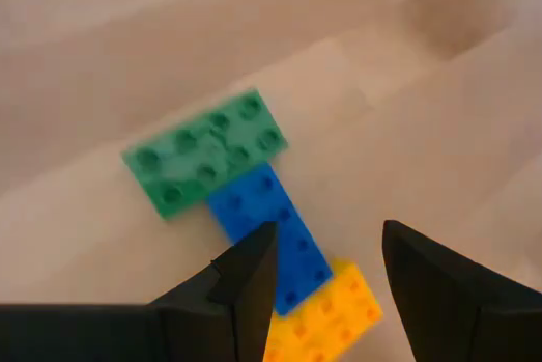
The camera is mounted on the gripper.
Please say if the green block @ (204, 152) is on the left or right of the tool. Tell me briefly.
Pretty sure it's left.

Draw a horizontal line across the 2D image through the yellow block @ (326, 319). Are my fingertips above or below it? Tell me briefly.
In the 2D image, the fingertips are above the yellow block @ (326, 319).

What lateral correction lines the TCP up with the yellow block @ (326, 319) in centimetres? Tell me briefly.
Probably 0.5 cm right.

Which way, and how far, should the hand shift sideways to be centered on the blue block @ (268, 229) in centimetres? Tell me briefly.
I'd say 1.8 cm left.

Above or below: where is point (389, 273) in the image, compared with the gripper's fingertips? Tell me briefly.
In the image, point (389, 273) is below the gripper's fingertips.

